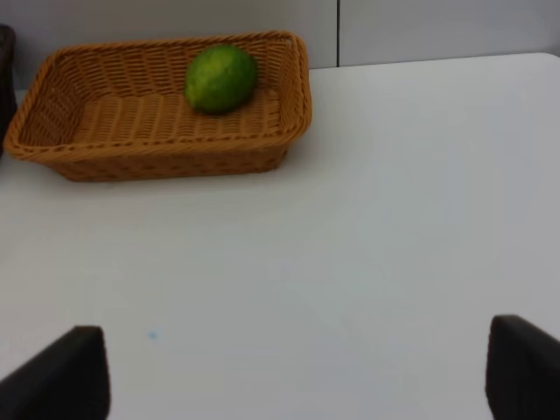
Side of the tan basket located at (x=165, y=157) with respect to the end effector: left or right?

left

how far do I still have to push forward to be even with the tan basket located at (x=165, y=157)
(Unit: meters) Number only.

0.392

